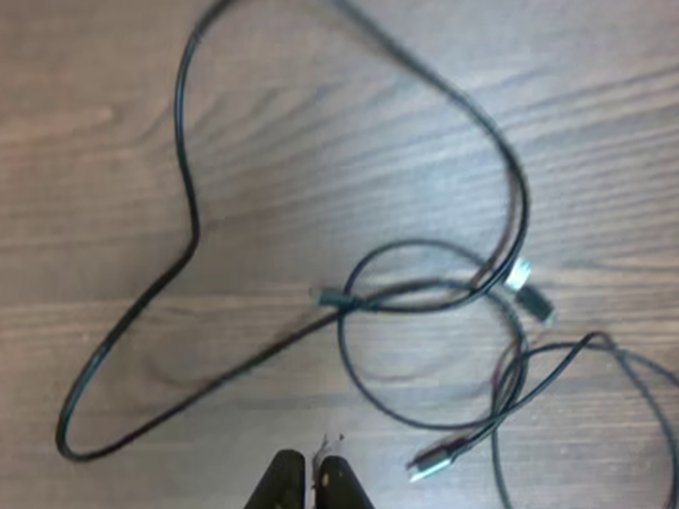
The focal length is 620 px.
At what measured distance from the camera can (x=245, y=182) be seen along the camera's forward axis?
0.386 meters

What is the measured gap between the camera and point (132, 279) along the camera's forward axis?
39.1 centimetres

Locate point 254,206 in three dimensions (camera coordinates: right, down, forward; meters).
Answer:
(-0.053, -0.030, 0.387)

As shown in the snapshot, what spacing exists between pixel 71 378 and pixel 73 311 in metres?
0.044

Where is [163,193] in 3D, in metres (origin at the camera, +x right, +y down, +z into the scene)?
(-0.111, -0.038, 0.387)

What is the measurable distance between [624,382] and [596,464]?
56 mm

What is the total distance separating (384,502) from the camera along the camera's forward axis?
0.401 metres

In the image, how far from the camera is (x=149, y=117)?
383 millimetres

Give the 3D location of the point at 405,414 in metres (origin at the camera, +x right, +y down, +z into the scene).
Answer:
(0.042, 0.103, 0.397)

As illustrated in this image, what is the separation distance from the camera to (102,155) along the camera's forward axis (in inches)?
15.17

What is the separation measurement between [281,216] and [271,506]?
0.320m

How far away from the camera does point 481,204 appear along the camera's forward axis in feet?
1.267

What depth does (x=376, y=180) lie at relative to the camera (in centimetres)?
38.5

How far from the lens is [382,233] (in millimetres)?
388

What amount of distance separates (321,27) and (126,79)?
12.4 centimetres

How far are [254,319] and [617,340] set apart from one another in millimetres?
228

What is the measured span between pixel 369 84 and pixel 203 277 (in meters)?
0.158

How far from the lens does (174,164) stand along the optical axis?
15.18 inches
